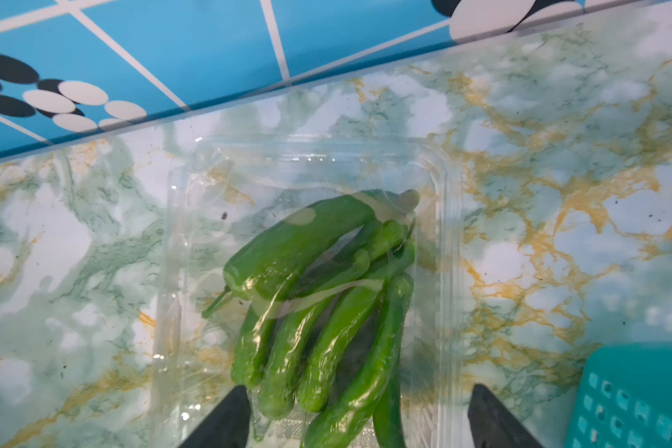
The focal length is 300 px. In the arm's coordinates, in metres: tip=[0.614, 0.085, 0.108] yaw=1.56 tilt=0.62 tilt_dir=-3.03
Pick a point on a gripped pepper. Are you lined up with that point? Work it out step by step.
Gripped pepper: pixel (264, 269)
Going straight down, the gripper lands at: (358, 362)
Gap right in the image ≈ -0.045 m
Gap up in the image ≈ 0.041 m
Image right, in the arm's axes = (cos(yaw), sin(yaw)) = (cos(1.56), sin(1.56)) = (0.011, 1.000)
Image up, in the arm's axes = (-sin(yaw), cos(yaw)) = (-1.000, 0.011)
Move = gap right × image right + gap up × image up = -0.045 × (0.011, 1.000) + 0.041 × (-1.000, 0.011) = (-0.041, -0.045) m
Target = tip + move = (0.614, 0.085) + (-0.041, -0.045) = (0.573, 0.040) m
Distance to move = √((-0.041)² + (-0.045)²) = 0.061 m
Lined up (within 0.02 m)? 0.061 ≥ 0.02, so no
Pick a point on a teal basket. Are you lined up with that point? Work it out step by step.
Teal basket: pixel (642, 414)
Going straight down, the gripper lands at: (358, 362)
Gap right in the image ≈ 0.105 m
Gap up in the image ≈ -0.009 m
Image right, in the arm's axes = (cos(yaw), sin(yaw)) = (cos(1.56), sin(1.56)) = (0.011, 1.000)
Image up, in the arm's axes = (-sin(yaw), cos(yaw)) = (-1.000, 0.011)
Move = gap right × image right + gap up × image up = 0.105 × (0.011, 1.000) + (-0.009) × (-1.000, 0.011) = (0.010, 0.105) m
Target = tip + move = (0.614, 0.085) + (0.010, 0.105) = (0.624, 0.190) m
Distance to move = √(0.010² + 0.105²) = 0.105 m
Lined up (within 0.02 m)? 0.105 ≥ 0.02, so no
